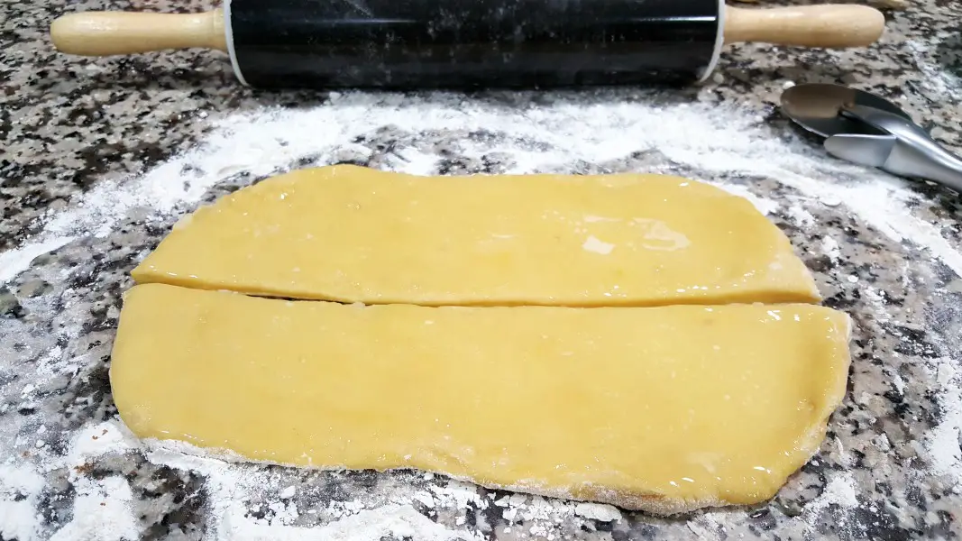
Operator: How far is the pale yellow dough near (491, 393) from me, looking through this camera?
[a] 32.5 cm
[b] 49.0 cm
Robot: a
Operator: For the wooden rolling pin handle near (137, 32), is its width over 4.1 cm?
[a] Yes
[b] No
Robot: b
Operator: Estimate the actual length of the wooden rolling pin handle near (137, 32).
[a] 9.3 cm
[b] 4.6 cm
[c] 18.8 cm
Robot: a
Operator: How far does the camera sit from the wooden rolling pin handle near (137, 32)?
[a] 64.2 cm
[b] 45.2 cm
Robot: b
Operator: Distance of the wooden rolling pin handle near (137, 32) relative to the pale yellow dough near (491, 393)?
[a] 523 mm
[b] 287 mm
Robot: b
